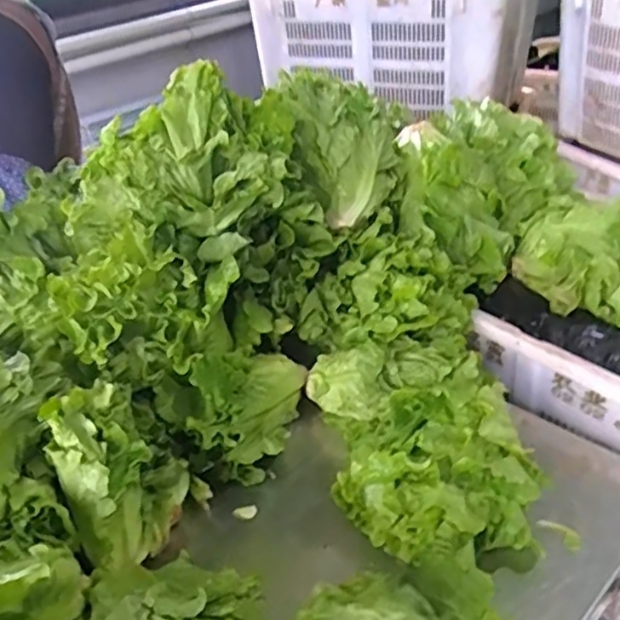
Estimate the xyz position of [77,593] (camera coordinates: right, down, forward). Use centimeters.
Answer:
(-20.6, 25.1, 58.5)

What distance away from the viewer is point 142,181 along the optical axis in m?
0.717

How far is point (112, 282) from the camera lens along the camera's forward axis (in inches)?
27.61

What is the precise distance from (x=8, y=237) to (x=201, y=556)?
439 millimetres

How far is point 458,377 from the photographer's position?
2.442 ft

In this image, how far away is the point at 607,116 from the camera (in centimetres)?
140.5

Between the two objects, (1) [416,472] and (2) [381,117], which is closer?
(1) [416,472]

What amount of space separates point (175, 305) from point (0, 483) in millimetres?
240

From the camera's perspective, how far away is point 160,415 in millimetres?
731

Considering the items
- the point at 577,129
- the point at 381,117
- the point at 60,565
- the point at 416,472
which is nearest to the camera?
the point at 60,565

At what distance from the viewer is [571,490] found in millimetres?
709

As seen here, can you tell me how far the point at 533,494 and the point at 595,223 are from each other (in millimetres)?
526

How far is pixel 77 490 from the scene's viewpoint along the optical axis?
622 mm

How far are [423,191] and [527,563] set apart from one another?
52.4cm

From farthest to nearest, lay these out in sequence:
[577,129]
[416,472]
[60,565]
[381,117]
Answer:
1. [577,129]
2. [381,117]
3. [416,472]
4. [60,565]

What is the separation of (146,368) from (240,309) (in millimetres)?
137

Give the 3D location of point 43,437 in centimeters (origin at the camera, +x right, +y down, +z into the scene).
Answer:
(-27.0, 12.9, 66.8)

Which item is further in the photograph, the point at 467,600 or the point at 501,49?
the point at 501,49

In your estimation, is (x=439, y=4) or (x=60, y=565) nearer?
(x=60, y=565)

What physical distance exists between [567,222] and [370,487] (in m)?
0.568

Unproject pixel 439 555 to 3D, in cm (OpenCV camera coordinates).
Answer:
(11.7, 22.0, 59.2)

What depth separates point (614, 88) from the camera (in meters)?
1.372

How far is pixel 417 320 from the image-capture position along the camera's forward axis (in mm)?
817
